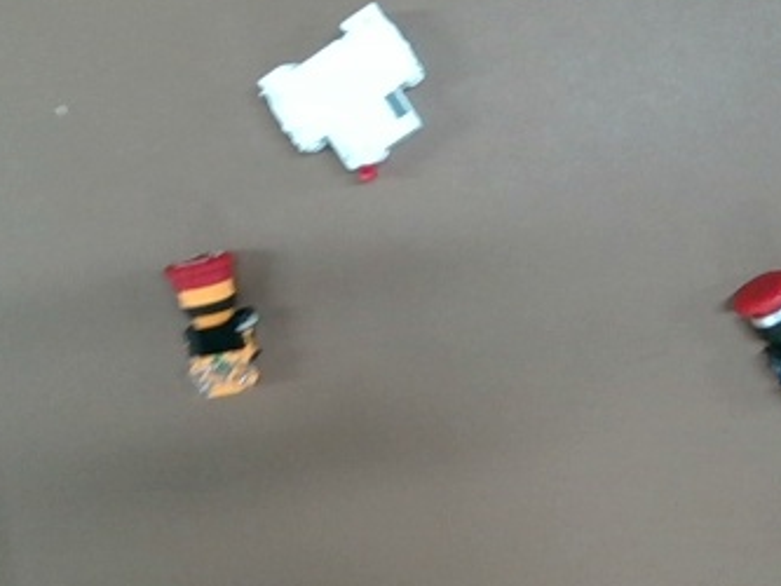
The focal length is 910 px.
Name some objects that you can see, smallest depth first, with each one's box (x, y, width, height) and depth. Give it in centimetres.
white toy: [258, 2, 167, 178], 47.4 cm
small bottle with red cap: [164, 251, 96, 147], 50.0 cm

